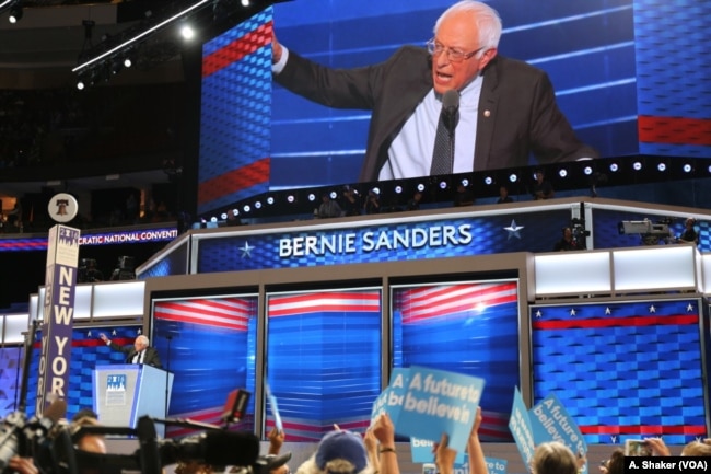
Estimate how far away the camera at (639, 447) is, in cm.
471.9
